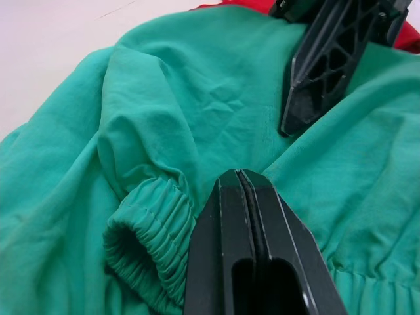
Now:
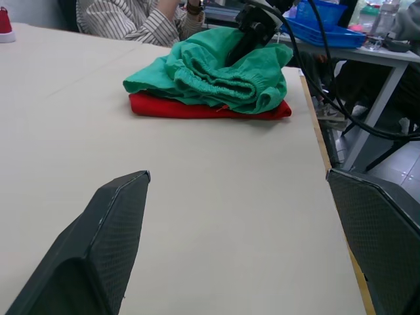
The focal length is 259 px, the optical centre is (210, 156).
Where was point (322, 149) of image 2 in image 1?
out of view
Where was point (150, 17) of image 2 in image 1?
out of view
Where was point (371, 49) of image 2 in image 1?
out of view
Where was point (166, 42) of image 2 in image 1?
out of view
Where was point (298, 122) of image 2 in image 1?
out of view
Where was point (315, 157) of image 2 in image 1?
out of view
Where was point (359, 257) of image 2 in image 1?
on the gripper
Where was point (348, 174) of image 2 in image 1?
on the gripper
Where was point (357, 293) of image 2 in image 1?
out of view
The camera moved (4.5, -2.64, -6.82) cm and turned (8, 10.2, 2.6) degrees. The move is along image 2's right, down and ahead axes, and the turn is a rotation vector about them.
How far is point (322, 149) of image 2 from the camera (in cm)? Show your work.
Match in image 1: out of view, so can't triangulate
Depth by eye ≈ 32.7 cm
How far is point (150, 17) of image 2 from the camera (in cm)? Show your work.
Match in image 1: out of view, so can't triangulate
Depth by eye ≈ 83.0 cm
